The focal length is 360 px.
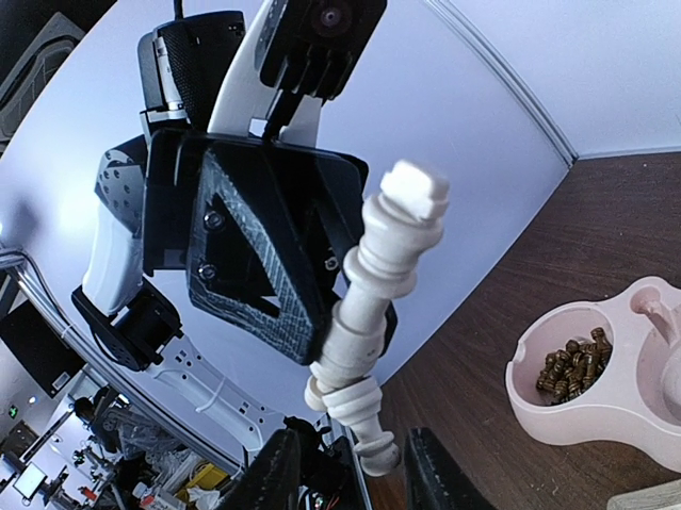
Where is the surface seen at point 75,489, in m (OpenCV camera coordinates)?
(-2.401, 2.112, 2.168)

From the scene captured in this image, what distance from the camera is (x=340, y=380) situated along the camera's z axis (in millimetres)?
88

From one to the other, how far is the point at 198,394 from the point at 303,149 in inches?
15.13

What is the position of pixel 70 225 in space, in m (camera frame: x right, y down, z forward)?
(-0.534, -0.058, 0.578)

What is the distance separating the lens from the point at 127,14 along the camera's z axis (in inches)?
20.79

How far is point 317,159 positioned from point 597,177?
635 mm

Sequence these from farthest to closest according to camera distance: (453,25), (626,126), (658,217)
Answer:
(453,25), (626,126), (658,217)

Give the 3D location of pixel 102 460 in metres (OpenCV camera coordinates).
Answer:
(-2.291, 1.976, 2.570)

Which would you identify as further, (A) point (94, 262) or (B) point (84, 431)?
(B) point (84, 431)

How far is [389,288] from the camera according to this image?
73mm

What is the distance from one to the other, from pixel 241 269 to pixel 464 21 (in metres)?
0.741

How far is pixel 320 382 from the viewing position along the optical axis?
92 mm

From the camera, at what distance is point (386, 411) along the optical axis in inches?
22.49

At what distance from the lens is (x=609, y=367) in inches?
9.92

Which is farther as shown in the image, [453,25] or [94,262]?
[453,25]

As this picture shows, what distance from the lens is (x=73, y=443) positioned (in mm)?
2506

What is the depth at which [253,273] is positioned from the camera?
0.433ft

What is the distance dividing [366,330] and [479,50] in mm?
758

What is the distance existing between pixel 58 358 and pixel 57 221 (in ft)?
1.101

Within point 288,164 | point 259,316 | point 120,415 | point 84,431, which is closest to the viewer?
point 259,316

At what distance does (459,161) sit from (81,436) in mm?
3918

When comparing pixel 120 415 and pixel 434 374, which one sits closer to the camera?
pixel 434 374

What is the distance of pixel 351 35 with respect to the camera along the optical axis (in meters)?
0.112
